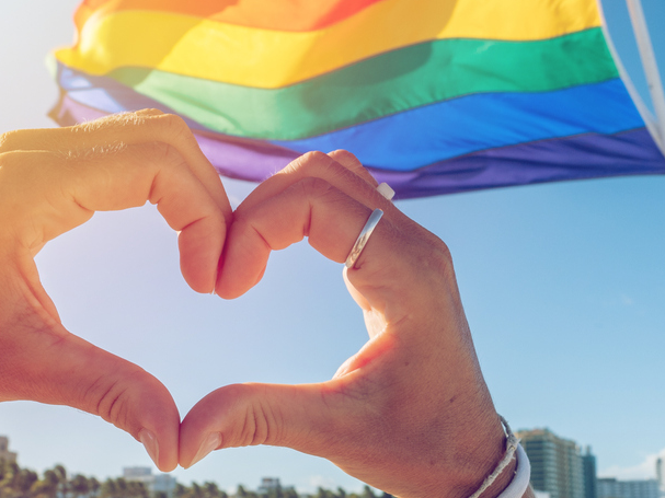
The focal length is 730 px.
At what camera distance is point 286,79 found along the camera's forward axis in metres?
5.34

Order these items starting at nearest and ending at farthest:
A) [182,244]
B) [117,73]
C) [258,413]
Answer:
[258,413] < [182,244] < [117,73]

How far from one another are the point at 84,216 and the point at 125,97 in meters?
4.91

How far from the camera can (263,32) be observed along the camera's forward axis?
5.37 m

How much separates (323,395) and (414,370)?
0.14 m

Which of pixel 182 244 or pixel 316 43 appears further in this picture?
pixel 316 43

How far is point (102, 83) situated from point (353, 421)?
17.2 ft

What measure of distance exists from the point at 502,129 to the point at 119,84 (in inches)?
112

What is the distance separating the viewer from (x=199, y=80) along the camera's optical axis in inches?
218

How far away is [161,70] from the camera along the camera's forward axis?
5576mm

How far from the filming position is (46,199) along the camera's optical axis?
104 cm

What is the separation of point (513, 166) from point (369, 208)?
13.9 feet

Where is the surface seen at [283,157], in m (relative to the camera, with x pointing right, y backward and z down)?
(-0.36, -5.59, -0.69)

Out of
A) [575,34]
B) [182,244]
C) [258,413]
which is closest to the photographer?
[258,413]

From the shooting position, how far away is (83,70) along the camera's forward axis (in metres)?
5.76

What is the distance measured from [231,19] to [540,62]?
221cm

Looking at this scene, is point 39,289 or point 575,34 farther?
point 575,34

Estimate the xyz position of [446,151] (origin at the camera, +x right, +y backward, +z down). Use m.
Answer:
(0.83, -5.28, -0.70)

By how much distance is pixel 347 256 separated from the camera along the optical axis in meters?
1.12

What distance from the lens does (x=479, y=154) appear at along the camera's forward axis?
17.1ft

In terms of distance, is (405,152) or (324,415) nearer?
(324,415)

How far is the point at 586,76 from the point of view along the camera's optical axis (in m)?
4.60

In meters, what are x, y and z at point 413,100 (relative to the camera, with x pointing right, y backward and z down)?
(0.57, -5.13, -1.03)
